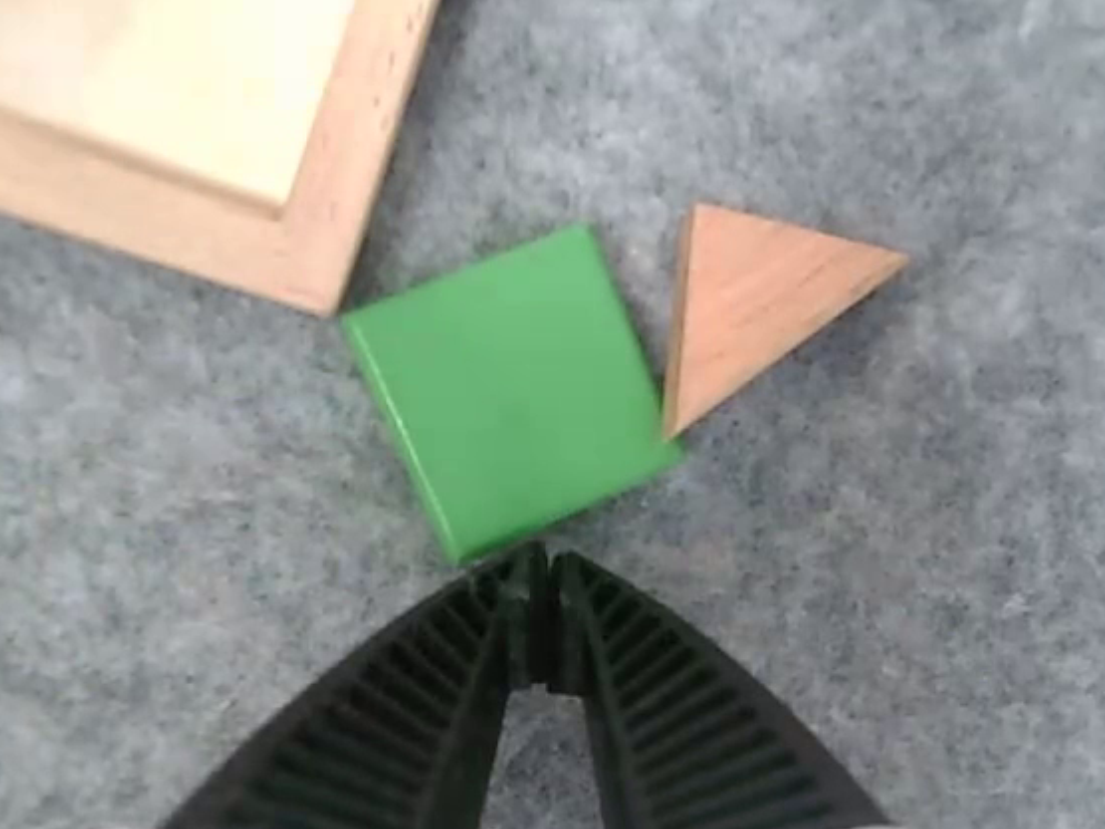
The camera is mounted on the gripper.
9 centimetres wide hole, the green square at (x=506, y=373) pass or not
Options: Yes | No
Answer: Yes
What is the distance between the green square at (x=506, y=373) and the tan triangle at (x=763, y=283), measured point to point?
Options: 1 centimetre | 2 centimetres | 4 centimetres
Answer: 4 centimetres
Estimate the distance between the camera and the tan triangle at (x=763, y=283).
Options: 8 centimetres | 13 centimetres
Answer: 13 centimetres
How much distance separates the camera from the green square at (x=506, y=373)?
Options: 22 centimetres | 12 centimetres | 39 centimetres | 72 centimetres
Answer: 12 centimetres
